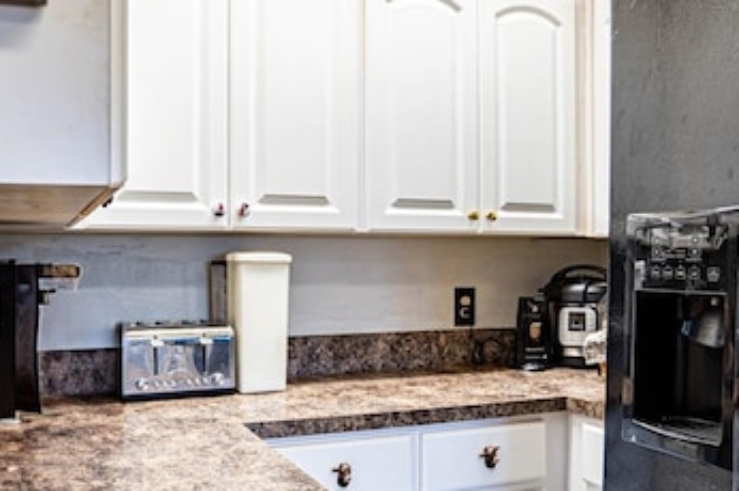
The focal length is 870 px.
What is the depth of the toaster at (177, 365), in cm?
222.9
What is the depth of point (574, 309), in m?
2.71
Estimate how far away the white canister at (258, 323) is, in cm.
231.1
